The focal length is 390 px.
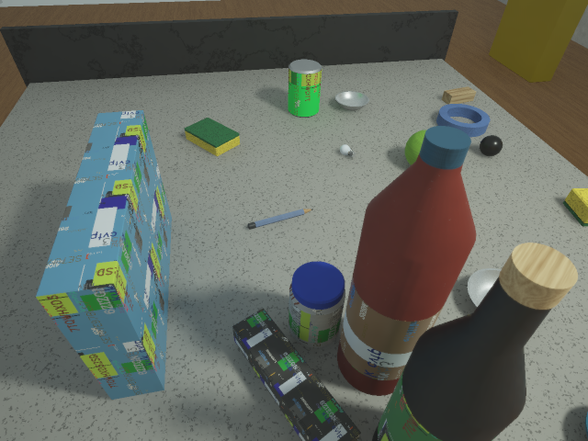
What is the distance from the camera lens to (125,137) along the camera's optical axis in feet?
1.52

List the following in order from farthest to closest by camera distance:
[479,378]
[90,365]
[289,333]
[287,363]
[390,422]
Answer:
[289,333] → [287,363] → [90,365] → [390,422] → [479,378]

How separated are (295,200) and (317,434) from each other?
0.40m

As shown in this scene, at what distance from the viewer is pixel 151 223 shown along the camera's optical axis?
0.48m

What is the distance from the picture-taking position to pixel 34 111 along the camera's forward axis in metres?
0.90

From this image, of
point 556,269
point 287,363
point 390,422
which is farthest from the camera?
point 287,363

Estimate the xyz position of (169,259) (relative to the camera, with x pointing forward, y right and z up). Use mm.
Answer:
(577, -186, -58)

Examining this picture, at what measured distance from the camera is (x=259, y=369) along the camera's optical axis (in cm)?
43.5

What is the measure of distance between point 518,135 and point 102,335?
35.53 inches

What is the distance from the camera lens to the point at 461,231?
0.925ft

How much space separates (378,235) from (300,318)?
18.5 cm

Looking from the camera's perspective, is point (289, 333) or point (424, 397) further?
point (289, 333)

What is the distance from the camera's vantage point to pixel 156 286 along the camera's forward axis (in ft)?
1.53

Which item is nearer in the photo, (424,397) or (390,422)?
(424,397)

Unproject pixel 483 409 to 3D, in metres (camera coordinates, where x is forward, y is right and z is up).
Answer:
(0.239, 0.117, -0.117)

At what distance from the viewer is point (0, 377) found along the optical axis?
448mm

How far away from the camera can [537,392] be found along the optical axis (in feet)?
1.47

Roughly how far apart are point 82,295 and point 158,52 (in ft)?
2.92

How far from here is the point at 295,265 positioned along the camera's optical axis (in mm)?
579

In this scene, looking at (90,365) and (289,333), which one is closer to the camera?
(90,365)

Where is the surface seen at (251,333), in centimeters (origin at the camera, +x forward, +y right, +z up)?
(45.6, -5.0, -13.2)

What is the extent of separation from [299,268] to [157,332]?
178 mm

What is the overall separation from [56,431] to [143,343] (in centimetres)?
14.9
